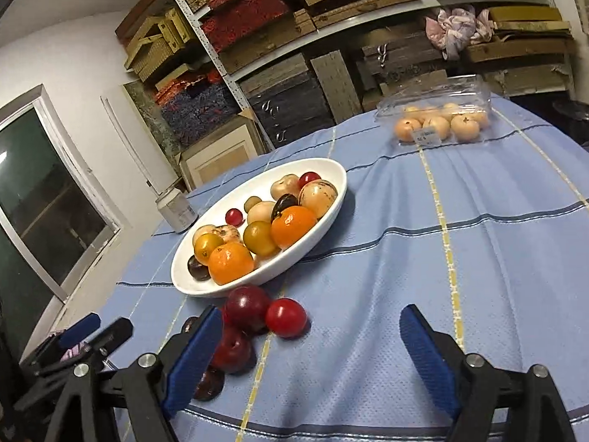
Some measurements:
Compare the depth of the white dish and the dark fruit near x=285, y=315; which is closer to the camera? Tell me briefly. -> That's the dark fruit.
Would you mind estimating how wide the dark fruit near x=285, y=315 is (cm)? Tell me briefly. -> I'd say 3.2 cm.
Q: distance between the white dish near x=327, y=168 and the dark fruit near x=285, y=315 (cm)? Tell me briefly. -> Close to 21.8 cm.
